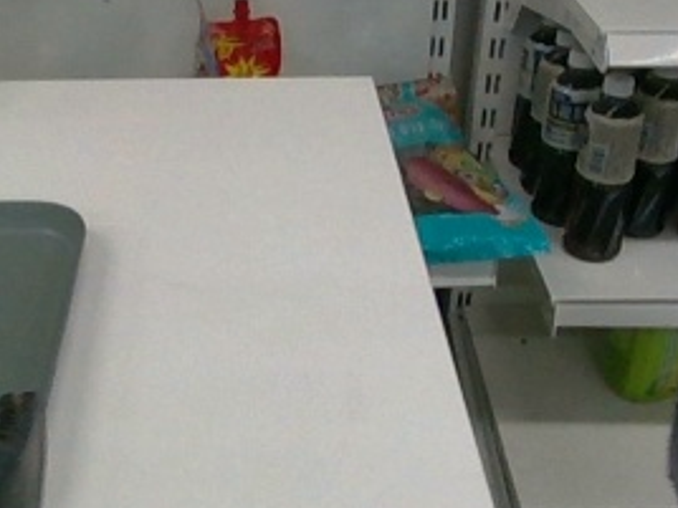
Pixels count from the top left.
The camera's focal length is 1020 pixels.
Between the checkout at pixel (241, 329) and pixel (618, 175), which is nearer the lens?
The checkout at pixel (241, 329)

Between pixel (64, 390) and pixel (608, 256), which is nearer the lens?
Pixel (64, 390)

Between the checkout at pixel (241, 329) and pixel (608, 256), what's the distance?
687 millimetres

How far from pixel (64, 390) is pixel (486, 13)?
887 millimetres

